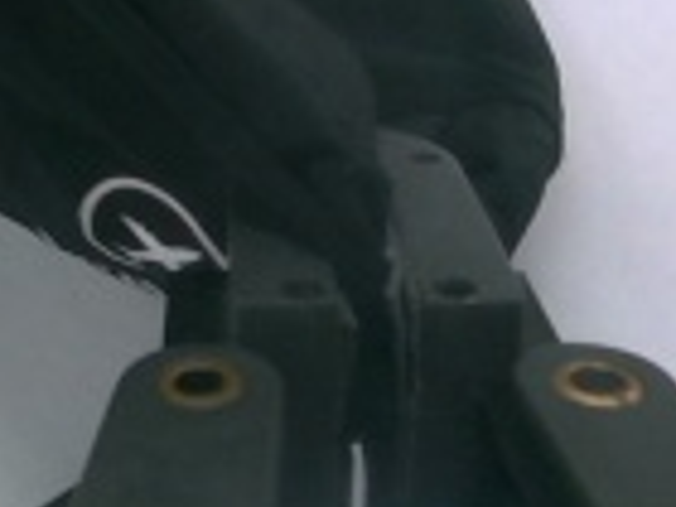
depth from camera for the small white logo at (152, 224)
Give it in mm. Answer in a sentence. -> From the viewpoint of this photo, the small white logo at (152, 224) is 117 mm away.
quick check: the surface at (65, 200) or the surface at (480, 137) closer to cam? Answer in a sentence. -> For the surface at (65, 200) versus the surface at (480, 137), closer to the camera is the surface at (65, 200).
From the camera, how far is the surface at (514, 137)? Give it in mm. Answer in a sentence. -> Looking through the camera, the surface at (514, 137) is about 173 mm away.
